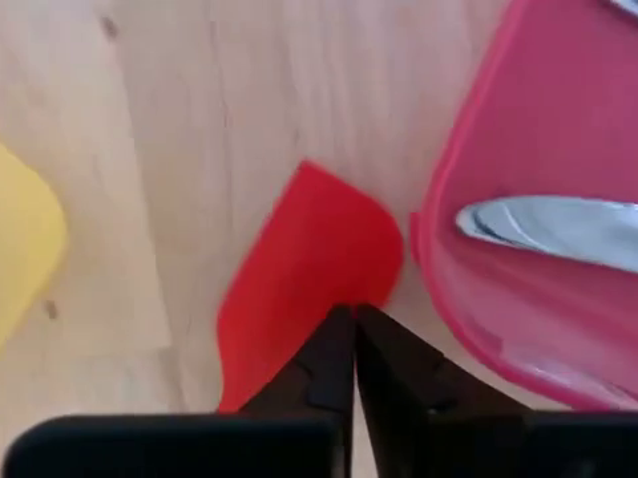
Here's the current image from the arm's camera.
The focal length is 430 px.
<question>distance camera the point at 32,183
Report lengths in centimetres. Round it. Just the number.</question>
<answer>13</answer>
<question>depth from camera for the point at 411,189
Report lengths in centimetres. Round it. Just the number.</question>
<answer>12</answer>
<question>Give me the range from the camera to the point at 604,381. Report lengths in centimetres. Round it. Just the number.</question>
<answer>12</answer>
<question>What is the distance between the camera and the point at 495,21 (centimetres)? Round it. Just the number.</question>
<answer>11</answer>
<question>Estimate the camera's range to the point at 588,311. Report lengths in centimetres. Round it. Just the number.</question>
<answer>12</answer>
